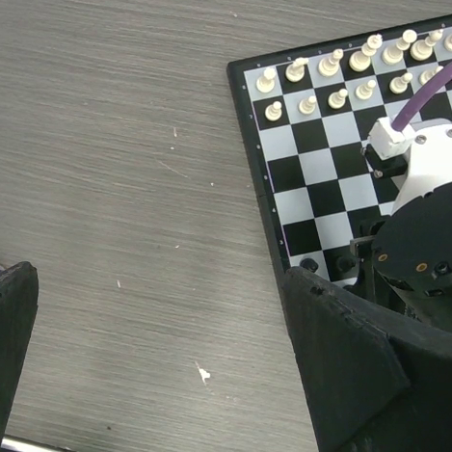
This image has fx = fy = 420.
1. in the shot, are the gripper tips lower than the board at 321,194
Yes
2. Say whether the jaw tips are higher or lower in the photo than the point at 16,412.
Higher
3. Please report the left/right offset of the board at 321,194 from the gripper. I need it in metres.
Right by 0.153 m
